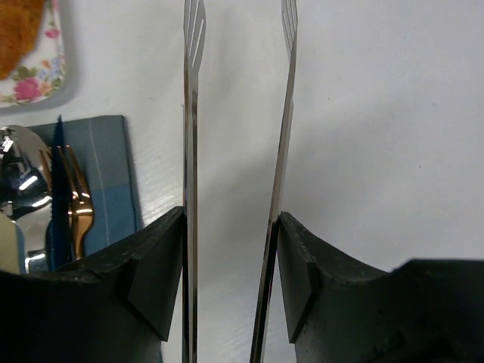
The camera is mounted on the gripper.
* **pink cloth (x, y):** Not in view.
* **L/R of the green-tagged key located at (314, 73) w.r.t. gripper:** Not found.
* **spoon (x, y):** (20, 190)
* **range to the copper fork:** 19.2 cm.
